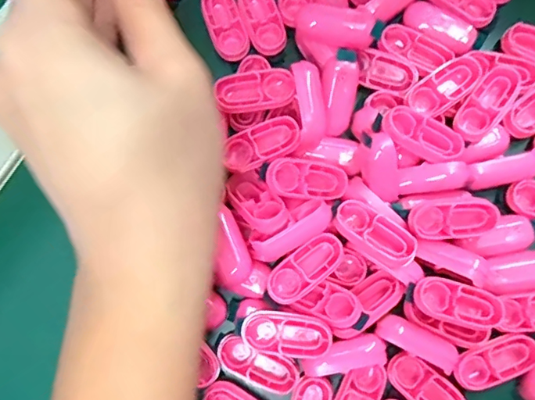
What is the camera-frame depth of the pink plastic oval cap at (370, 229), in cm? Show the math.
Opposite edges: (337, 210), (413, 259)
True size across the view: about 3.6 cm
Size in pixels = sqrt((413 - 337)^2 + (259 - 210)^2) = 90 px
Focal length: about 500 px
Distance = focal length * true size / size in pixels = 500 * 3.6 / 90 = 20.0 cm
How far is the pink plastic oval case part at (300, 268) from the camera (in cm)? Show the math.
Opposite edges: (270, 297), (339, 240)
True size across the view: about 3.5 cm
Size in pixels = sqrt((339 - 270)^2 + (297 - 240)^2) = 89 px
Distance = focal length * true size / size in pixels = 500 * 3.5 / 89 = 19.7 cm
